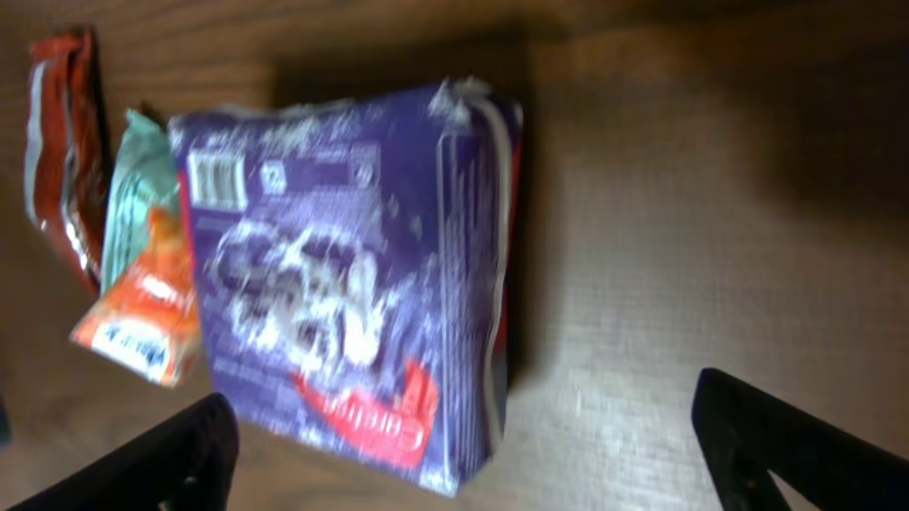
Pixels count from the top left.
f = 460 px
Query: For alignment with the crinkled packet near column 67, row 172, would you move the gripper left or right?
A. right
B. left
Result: B
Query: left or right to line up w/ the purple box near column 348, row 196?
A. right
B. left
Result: B
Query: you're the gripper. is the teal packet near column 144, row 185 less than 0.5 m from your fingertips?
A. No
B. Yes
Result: B
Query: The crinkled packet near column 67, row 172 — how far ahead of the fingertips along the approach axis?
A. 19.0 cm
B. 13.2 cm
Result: A
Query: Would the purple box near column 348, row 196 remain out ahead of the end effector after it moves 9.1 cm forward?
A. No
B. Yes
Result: A
